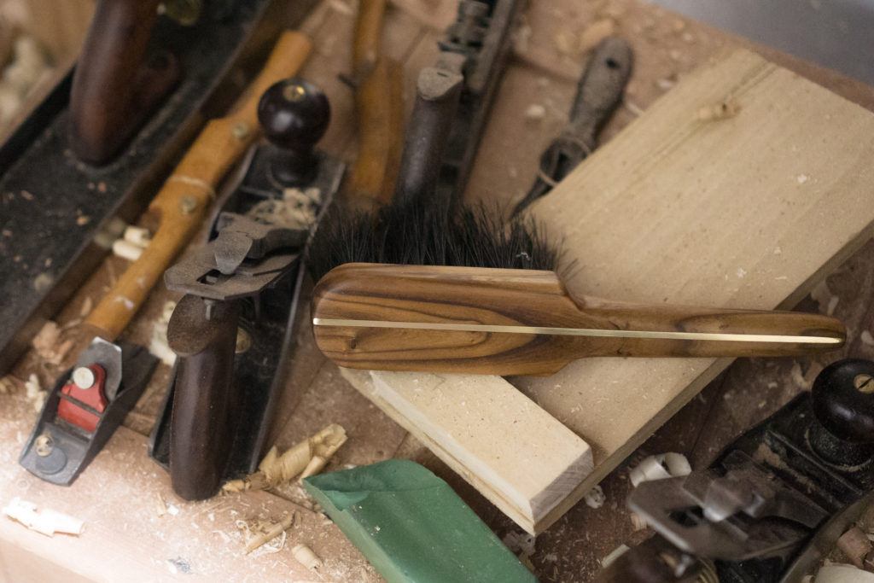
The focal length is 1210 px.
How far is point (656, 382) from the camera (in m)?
0.644
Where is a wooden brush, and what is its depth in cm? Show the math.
Position in the image: (496, 286)
Opposite edges: (312, 242), (836, 347)
Size in pixels = sqrt((836 - 312)^2 + (347 - 242)^2) = 534 px
Actual size: about 27.7 cm
Distance = focal length * actual size / size in pixels = 1210 * 27.7 / 534 = 62.8 cm
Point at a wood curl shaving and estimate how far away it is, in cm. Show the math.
Position in the image: (293, 462)
Opposite edges: (224, 491), (345, 435)
Size in pixels = sqrt((345 - 224)^2 + (491 - 435)^2) = 133 px
Actual size: about 7.4 cm
Distance = focal length * actual size / size in pixels = 1210 * 7.4 / 133 = 67.3 cm
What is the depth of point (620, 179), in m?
0.715
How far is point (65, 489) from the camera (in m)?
0.667
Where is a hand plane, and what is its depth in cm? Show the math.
Position in the image: (244, 299)
Opposite edges: (188, 498), (306, 82)
Size in pixels = sqrt((306 - 188)^2 + (498 - 82)^2) = 432 px
Actual size: about 23.8 cm
Distance = focal length * actual size / size in pixels = 1210 * 23.8 / 432 = 66.7 cm
